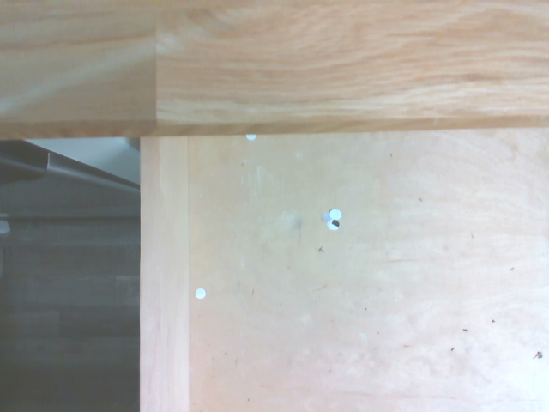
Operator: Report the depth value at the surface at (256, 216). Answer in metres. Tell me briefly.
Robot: Looks like 0.416 m.
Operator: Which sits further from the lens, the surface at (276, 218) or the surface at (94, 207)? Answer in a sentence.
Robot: The surface at (94, 207) is the more distant one.
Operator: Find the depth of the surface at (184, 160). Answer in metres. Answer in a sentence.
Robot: I'd estimate 0.409 m.
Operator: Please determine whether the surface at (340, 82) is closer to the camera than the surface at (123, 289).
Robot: yep
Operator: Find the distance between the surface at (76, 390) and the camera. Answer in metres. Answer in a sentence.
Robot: Its depth is about 1.240 m.
